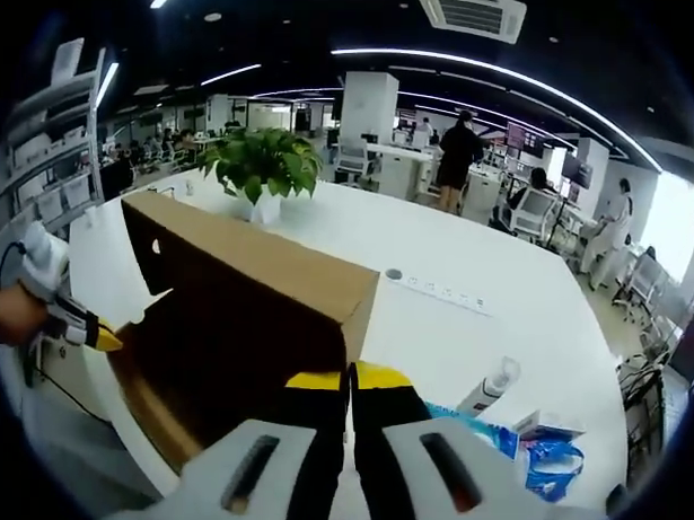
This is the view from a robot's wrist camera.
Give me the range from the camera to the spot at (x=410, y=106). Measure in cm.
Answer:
about 510.8cm
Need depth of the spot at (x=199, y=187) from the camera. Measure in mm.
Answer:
about 1019mm
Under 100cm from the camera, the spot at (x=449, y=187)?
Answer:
no
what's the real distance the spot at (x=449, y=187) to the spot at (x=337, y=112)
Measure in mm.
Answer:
about 4046mm
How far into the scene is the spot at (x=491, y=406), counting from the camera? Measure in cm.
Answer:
about 26.0cm
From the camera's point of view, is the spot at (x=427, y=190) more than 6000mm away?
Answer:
no
